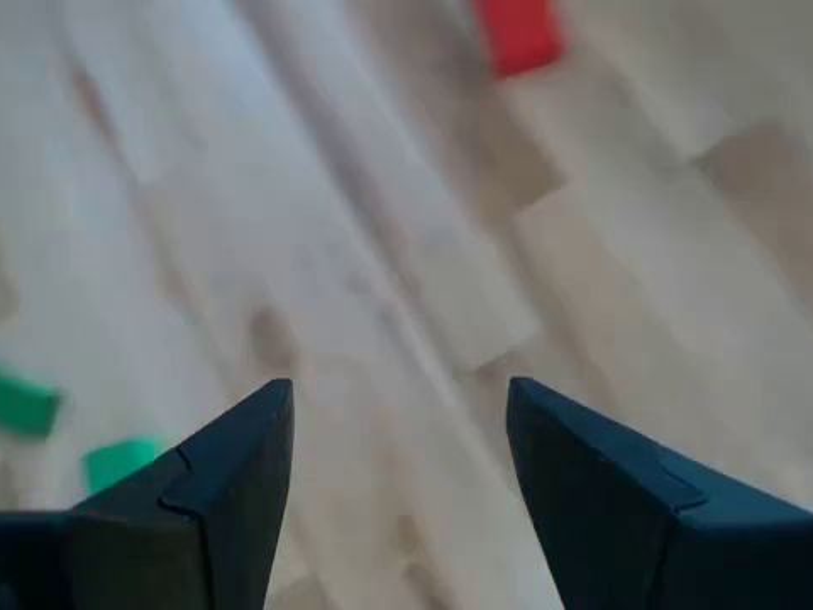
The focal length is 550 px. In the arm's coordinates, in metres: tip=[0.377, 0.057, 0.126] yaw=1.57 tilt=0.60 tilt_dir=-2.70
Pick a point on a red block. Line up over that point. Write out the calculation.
Red block: pixel (525, 43)
Spot straight below the gripper: (469, 404)
Gap right in the image ≈ 0.031 m
Gap up in the image ≈ 0.156 m
Image right, in the arm's axes = (cos(yaw), sin(yaw)) = (cos(1.57), sin(1.57)) = (0.001, 1.000)
Image up, in the arm's axes = (-sin(yaw), cos(yaw)) = (-1.000, 0.001)
Move = gap right * image right + gap up * image up = 0.031 * (0.001, 1.000) + 0.156 * (-1.000, 0.001) = (-0.156, 0.031) m
Target = tip + move = (0.377, 0.057) + (-0.156, 0.031) = (0.221, 0.088) m
Length of the move = sqrt((-0.156)^2 + 0.031^2) = 0.159 m
Lined up to begin with (within 0.02 m)? 0.159 >= 0.02, so no
